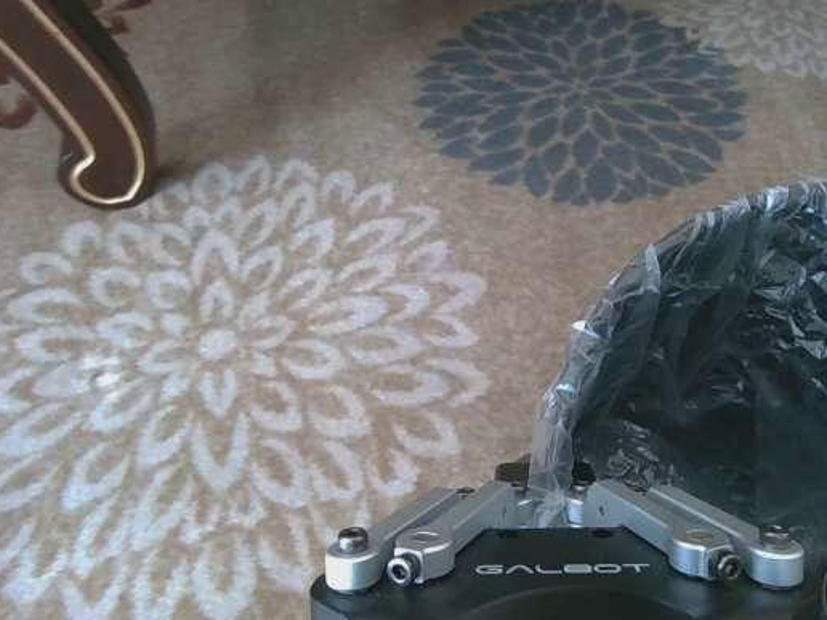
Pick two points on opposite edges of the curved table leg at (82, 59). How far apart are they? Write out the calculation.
Physical span ≈ 7.5 cm
Opposite edges: (28, 89), (115, 43)
Span in pixels = √((115 - 28)² + (89 - 43)²) = 98 px
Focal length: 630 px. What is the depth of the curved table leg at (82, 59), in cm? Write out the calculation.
Depth = focal length · physical span / span in pixels = 630 · 7.5 / 98 = 48.2 cm
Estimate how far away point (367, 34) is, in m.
0.773
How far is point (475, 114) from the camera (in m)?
0.690
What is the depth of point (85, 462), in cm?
46.5
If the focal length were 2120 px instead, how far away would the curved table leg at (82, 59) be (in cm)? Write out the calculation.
Depth = focal length · physical span / span in pixels = 2120 · 7.5 / 98 = 162.2 cm
